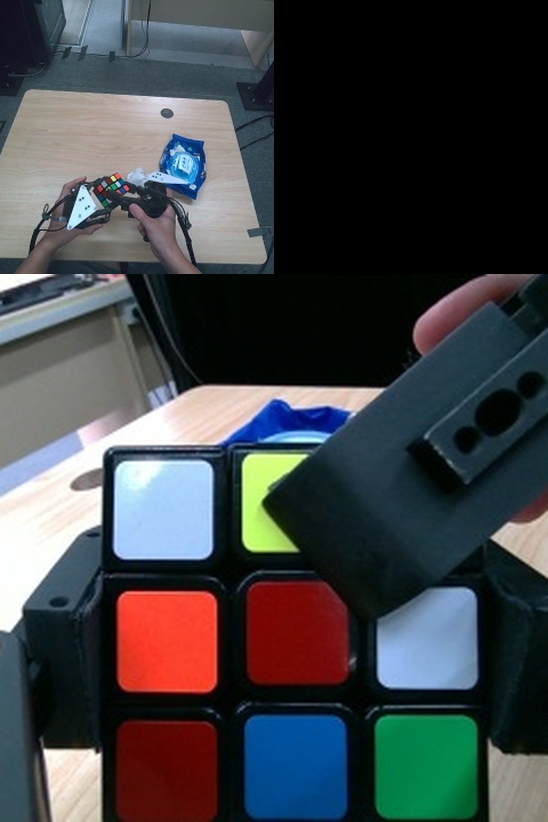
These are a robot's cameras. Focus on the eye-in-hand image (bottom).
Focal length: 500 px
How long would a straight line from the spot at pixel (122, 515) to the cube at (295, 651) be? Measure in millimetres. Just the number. 36
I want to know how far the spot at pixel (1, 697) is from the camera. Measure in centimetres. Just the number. 5.8
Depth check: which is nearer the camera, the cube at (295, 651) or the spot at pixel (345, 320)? cube at (295, 651)
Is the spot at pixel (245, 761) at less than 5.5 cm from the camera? no
